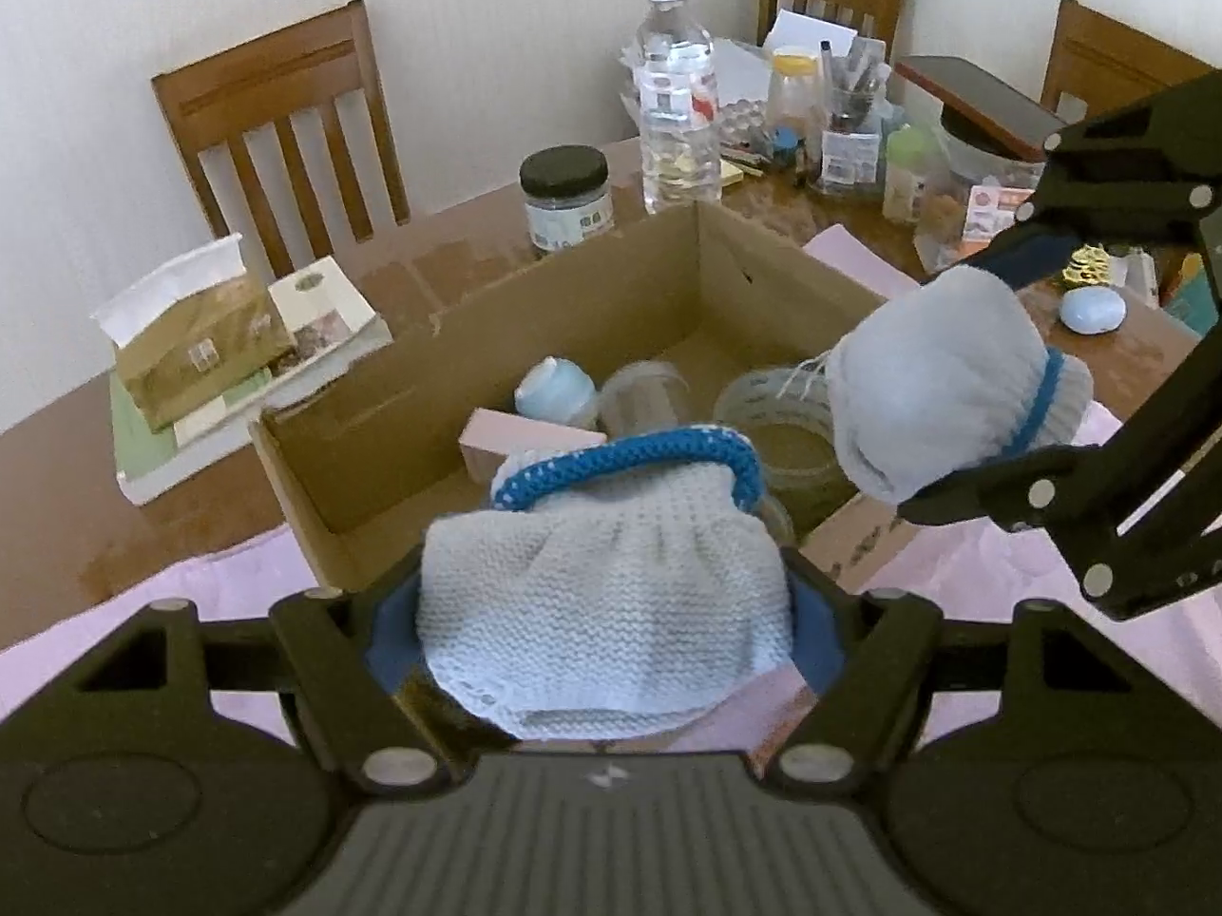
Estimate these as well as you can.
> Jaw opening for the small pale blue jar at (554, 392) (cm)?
4.5 cm
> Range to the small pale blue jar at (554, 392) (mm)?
396 mm
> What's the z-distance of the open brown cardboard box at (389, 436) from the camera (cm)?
38.2 cm
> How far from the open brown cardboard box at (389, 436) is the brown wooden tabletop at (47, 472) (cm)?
36.6 cm
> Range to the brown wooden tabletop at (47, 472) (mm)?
462 mm
